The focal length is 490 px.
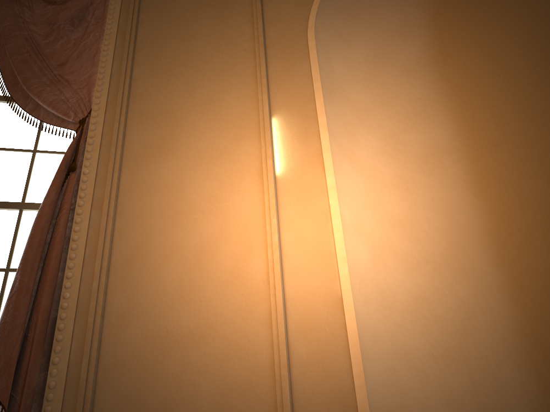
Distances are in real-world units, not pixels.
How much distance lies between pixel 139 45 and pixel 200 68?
418 millimetres

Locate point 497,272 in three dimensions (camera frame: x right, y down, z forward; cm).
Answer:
(76, 22, 162)

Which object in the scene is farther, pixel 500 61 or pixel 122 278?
pixel 500 61

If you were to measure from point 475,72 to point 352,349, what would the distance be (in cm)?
134

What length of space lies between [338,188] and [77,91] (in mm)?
1429

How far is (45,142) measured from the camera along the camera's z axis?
2424mm

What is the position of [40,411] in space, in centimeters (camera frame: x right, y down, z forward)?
(-80, 70, 166)

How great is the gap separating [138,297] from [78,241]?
14.9 inches

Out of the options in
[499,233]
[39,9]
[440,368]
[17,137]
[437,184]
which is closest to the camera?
[440,368]

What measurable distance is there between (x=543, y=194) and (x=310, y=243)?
0.83 metres

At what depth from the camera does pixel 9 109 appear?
8.17ft

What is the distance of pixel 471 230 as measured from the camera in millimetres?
1716

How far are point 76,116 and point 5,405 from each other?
1.26m

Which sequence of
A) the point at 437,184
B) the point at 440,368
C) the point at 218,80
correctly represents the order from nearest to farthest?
1. the point at 440,368
2. the point at 437,184
3. the point at 218,80

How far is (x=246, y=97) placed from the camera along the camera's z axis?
199 cm

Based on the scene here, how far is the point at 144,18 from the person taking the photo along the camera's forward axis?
2.51 meters

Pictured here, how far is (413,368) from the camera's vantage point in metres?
1.43

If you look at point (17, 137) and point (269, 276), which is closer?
point (269, 276)

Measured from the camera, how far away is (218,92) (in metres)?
2.07

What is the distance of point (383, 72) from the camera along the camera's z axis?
216 cm

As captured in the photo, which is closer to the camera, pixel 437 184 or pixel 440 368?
pixel 440 368

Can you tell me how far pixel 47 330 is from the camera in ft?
5.91

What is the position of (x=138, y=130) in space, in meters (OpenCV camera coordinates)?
(-0.58, -0.32, 2.11)
